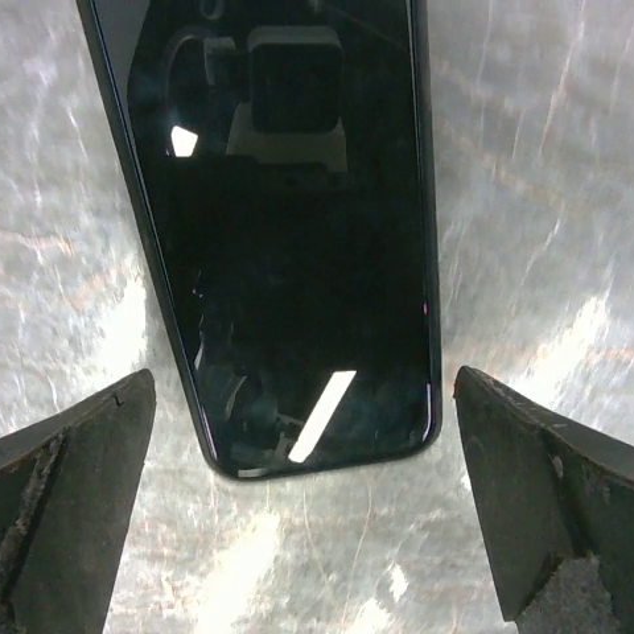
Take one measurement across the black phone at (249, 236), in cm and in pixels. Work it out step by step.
True size ~ 8.0 cm
Opposite edges: (143, 241), (435, 228)
Apparent size = sqrt((435 - 143)**2 + (241 - 228)**2) = 292 px
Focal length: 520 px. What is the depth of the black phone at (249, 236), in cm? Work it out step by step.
Depth = focal length * true size / apparent size = 520 * 8.0 / 292 = 14.2 cm
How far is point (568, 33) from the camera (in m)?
0.13
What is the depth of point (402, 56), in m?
0.12
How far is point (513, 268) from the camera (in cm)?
15.3
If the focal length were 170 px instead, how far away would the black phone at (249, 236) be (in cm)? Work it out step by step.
Depth = focal length * true size / apparent size = 170 * 8.0 / 292 = 4.7 cm
